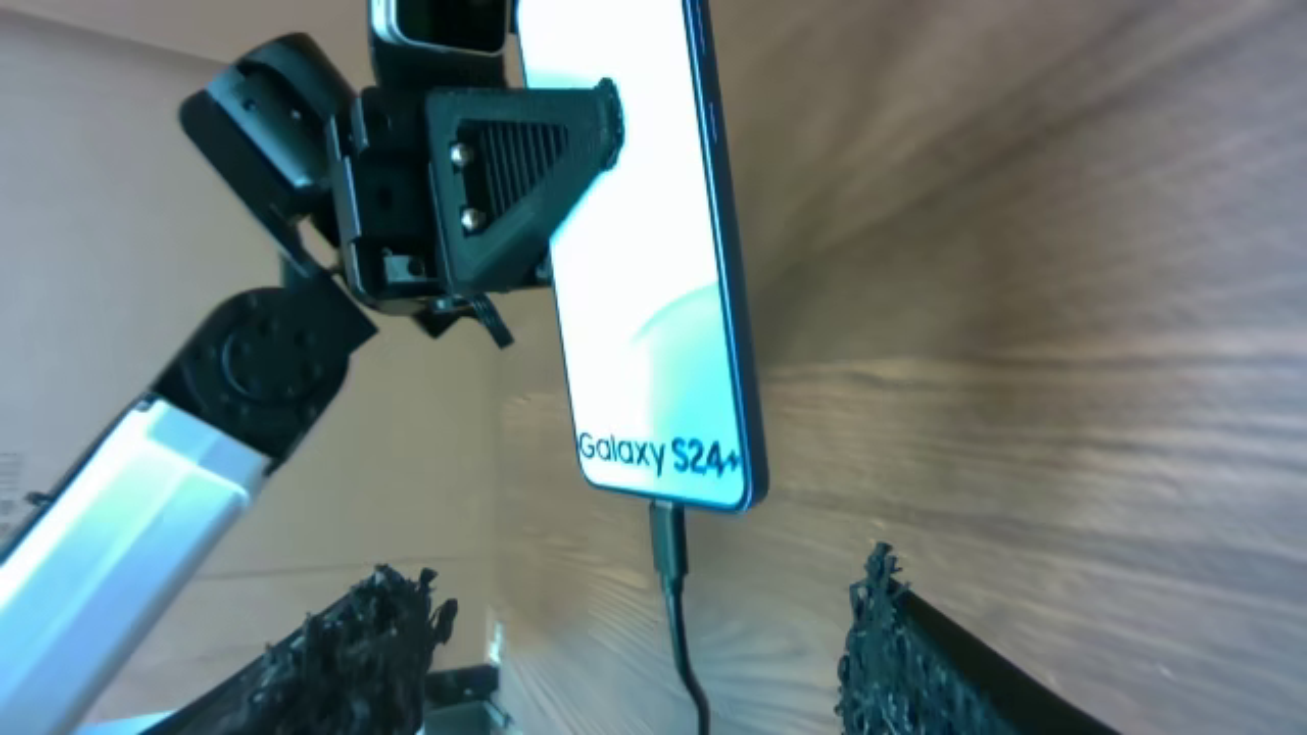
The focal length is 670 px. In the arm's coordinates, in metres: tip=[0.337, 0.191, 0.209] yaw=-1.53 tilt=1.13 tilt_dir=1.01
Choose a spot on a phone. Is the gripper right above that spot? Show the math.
Phone: pixel (646, 241)
Spot straight below the gripper: (1276, 518)
Offset right in the picture ≈ -0.062 m
Offset up in the picture ≈ 0.075 m
Picture right, in the arm's axes = (cos(yaw), sin(yaw)) = (cos(-1.53), sin(-1.53)) = (0.041, -0.999)
Picture up, in the arm's axes = (-sin(yaw), cos(yaw)) = (0.999, 0.041)
Move = offset right * picture right + offset up * picture up = -0.062 * (0.041, -0.999) + 0.075 * (0.999, 0.041) = (0.072, 0.065) m
Target = tip + move = (0.337, 0.191) + (0.072, 0.065) = (0.409, 0.256) m
Distance to move = sqrt(0.072^2 + 0.065^2) = 0.097 m
Lined up (within 0.02 m)? 0.097 >= 0.02, so no
